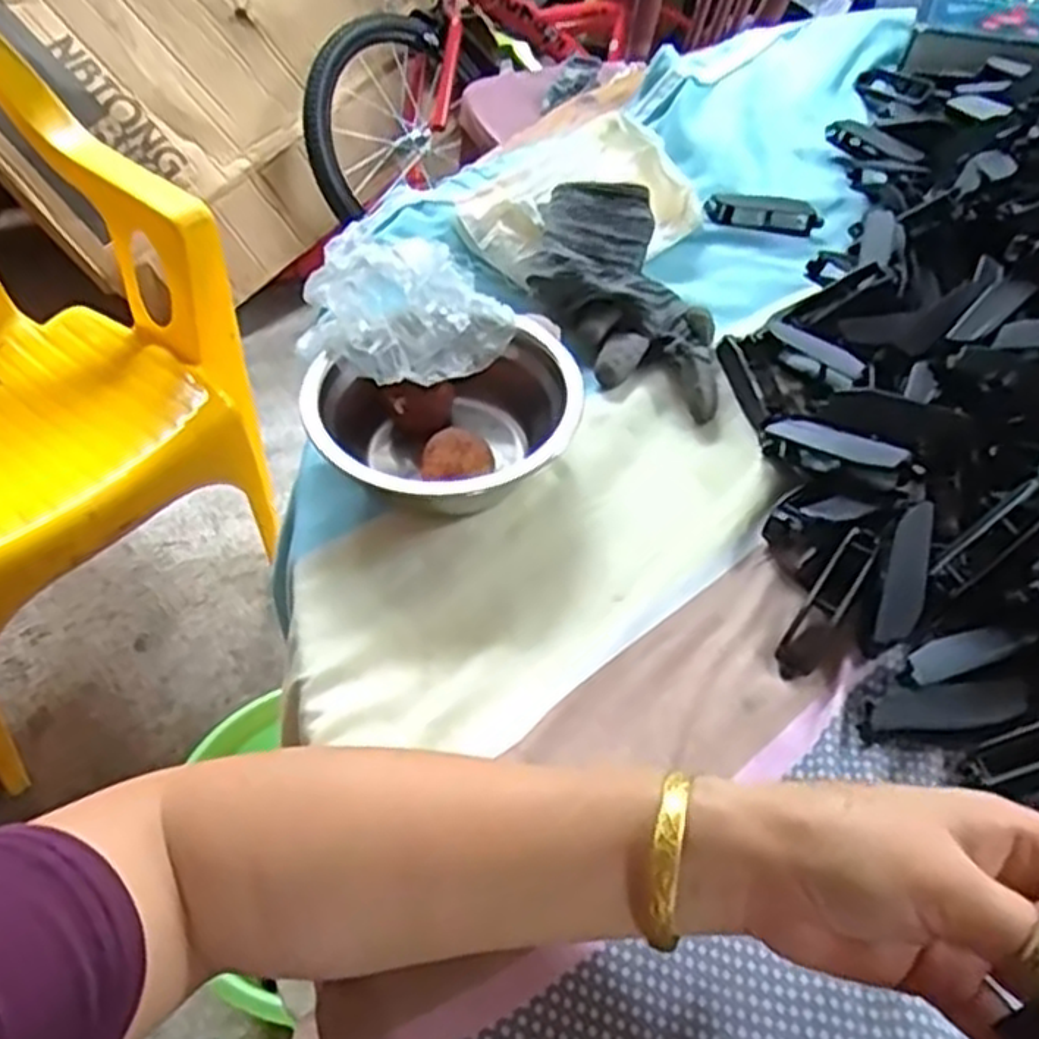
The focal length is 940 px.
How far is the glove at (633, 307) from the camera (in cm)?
54.0
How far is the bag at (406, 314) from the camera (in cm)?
48.0
